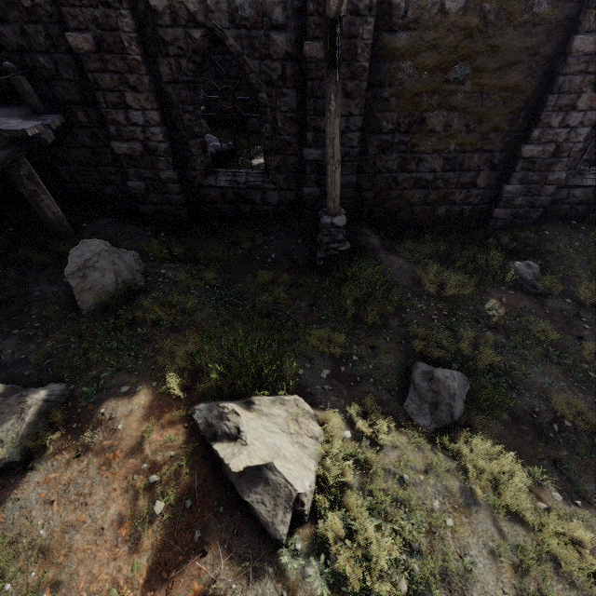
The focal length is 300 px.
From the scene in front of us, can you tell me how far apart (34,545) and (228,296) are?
173 inches

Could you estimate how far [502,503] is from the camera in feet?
11.7

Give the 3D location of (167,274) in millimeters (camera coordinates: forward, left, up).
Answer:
(6582, 2890, 525)

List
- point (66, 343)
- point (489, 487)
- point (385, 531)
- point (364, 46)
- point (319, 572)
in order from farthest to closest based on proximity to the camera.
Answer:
point (364, 46), point (66, 343), point (489, 487), point (385, 531), point (319, 572)

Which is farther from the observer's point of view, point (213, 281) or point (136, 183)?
point (136, 183)

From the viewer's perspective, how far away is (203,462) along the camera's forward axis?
3.72 meters

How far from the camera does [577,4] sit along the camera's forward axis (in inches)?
226

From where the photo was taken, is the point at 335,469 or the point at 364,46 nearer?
the point at 335,469

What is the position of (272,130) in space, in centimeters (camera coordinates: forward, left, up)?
(729, 63, 409)

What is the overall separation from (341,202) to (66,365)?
7048 mm

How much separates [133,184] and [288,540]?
8.51 metres

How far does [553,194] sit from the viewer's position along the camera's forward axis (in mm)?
8289

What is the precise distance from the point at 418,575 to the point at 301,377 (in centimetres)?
248

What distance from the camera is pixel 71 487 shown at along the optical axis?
355cm

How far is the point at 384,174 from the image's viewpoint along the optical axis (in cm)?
802

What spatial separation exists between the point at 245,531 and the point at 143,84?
831 cm

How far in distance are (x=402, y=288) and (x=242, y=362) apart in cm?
420

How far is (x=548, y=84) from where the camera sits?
6516 millimetres

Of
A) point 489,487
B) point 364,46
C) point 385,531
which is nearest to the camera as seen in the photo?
point 385,531

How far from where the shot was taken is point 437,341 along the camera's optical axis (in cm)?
588

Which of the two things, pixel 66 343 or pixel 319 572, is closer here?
pixel 319 572

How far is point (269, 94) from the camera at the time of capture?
22.3ft

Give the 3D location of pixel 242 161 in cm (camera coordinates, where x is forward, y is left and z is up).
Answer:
(1164, 216, 533)
